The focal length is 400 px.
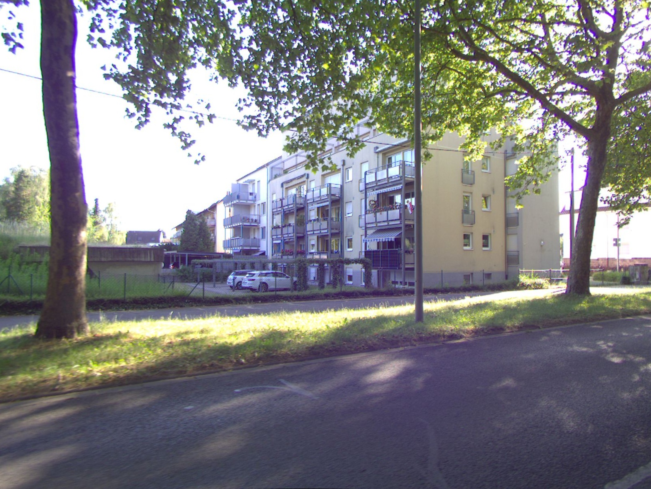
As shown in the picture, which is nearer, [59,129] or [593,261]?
[59,129]

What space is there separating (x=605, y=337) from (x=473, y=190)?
75.2 feet

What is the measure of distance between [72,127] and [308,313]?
611 centimetres

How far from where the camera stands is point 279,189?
145 feet

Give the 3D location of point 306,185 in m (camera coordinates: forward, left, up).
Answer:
(38.68, 1.80, 5.48)

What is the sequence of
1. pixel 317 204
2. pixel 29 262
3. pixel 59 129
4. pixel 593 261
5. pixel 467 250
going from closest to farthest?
pixel 59 129 → pixel 29 262 → pixel 467 250 → pixel 317 204 → pixel 593 261

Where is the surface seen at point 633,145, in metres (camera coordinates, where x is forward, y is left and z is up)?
(18.88, -13.98, 4.31)

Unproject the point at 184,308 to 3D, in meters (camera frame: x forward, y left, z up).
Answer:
(12.20, 4.38, -1.90)

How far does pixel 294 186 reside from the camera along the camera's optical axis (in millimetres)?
41465

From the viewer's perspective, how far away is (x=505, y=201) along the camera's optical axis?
30.8 metres

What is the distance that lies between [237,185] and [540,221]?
3546cm

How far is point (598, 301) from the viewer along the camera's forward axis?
12.1 metres

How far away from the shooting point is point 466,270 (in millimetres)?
28771

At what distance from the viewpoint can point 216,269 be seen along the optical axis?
42.9 meters

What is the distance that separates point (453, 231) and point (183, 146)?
23258 millimetres

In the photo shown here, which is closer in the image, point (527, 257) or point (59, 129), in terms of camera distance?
point (59, 129)

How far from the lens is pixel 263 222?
156 ft

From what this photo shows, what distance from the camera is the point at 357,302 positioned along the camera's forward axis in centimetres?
1435

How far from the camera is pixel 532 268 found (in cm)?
3060

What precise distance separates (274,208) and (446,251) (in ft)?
66.6

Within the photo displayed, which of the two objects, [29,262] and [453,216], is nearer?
[29,262]

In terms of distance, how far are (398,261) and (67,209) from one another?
21728 mm

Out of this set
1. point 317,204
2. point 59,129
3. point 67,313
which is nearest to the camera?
point 59,129
